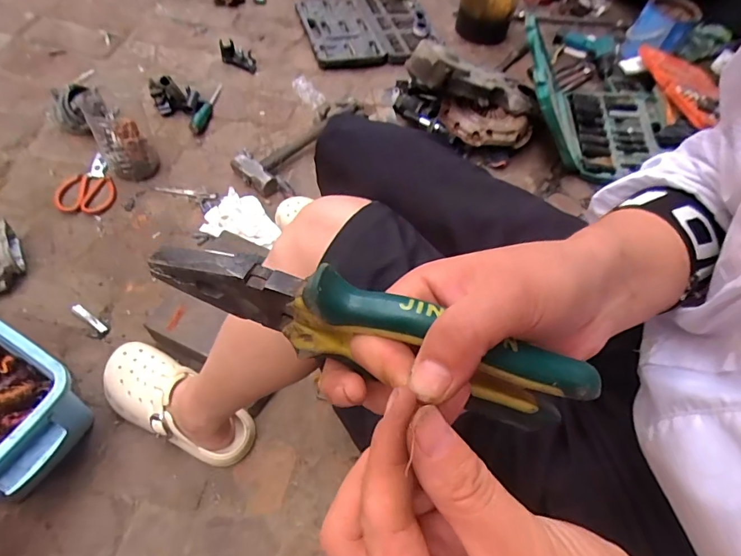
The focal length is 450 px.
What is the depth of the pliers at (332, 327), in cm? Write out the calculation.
Opposite edges: (152, 255), (559, 412)
Physical size across the view ≈ 19.0 cm
Size in pixels = √((559 - 152)² + (412 - 255)²) = 436 px
Distance from the camera = focal length · physical size / size in pixels = 450 · 19.0 / 436 = 19.6 cm
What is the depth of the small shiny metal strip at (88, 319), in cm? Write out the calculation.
Opposite edges: (73, 305), (107, 333)
Physical size across the view ≈ 7.4 cm
Size in pixels = √((107 - 73)² + (333 - 305)²) = 44 px
Distance from the camera = focal length · physical size / size in pixels = 450 · 7.4 / 44 = 75.7 cm
